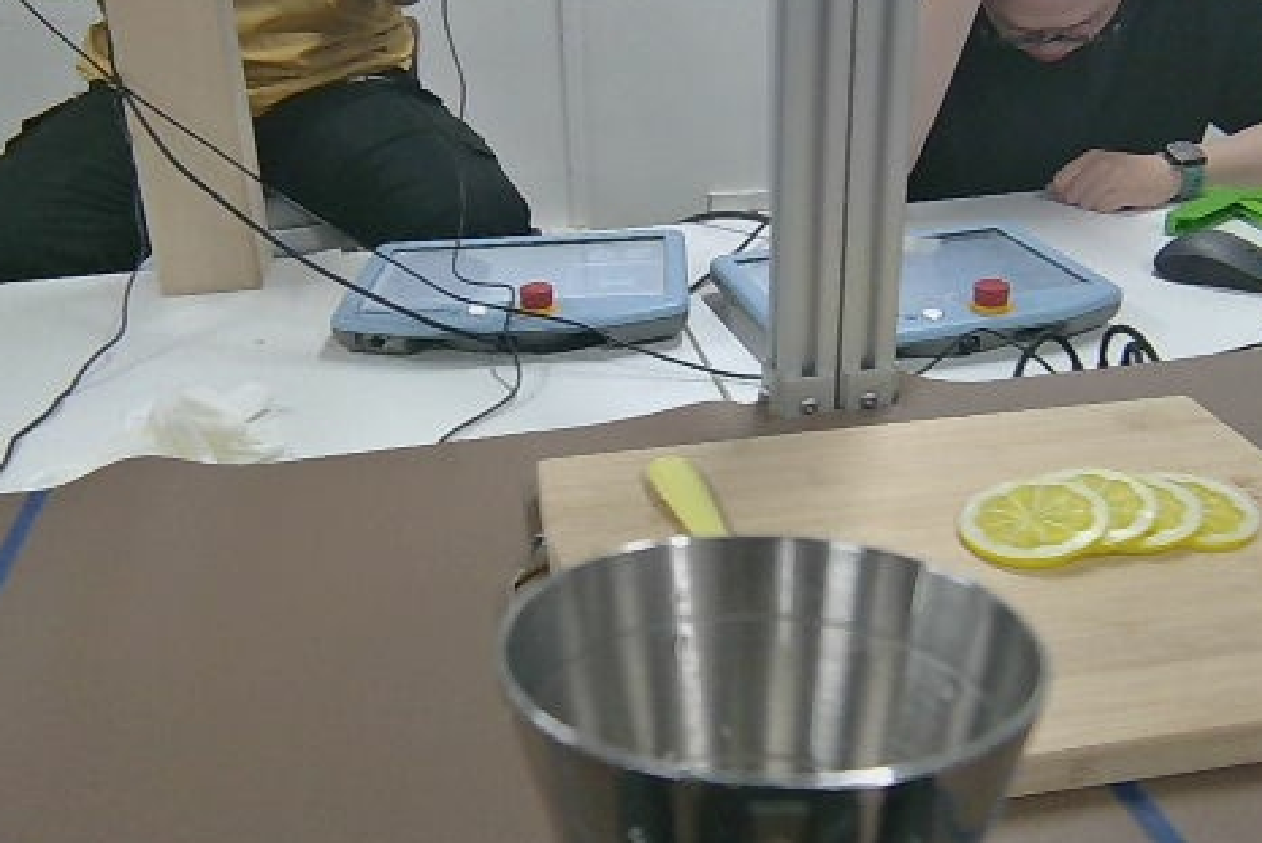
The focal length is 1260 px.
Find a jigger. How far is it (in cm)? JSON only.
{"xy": [773, 730], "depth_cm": 14.5}
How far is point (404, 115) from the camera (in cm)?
148.7
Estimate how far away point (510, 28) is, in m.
2.426
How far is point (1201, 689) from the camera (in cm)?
42.1
